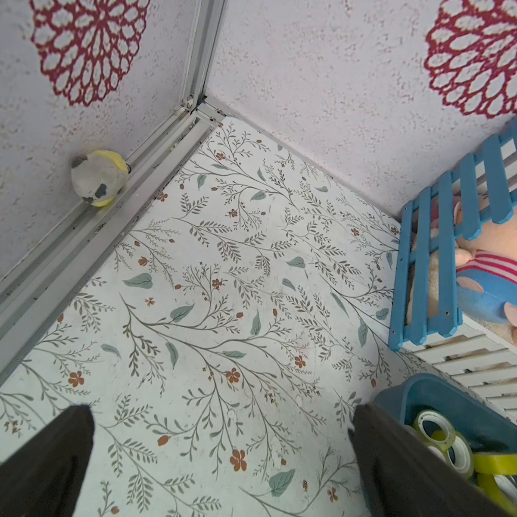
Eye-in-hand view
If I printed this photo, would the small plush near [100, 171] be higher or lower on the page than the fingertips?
The small plush near [100, 171] is higher in the photo.
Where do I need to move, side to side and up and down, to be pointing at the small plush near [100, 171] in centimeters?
16.1 centimeters to the left and 1.3 centimeters up, roughly.
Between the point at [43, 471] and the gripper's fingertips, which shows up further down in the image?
In the image, the point at [43, 471] appears further down.
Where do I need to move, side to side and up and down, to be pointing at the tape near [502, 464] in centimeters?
32.0 centimeters to the right and 27.0 centimeters down, roughly.
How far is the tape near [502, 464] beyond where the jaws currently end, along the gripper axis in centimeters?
13.8 centimeters ahead.
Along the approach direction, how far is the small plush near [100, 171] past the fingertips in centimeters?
Still 30.3 centimeters.
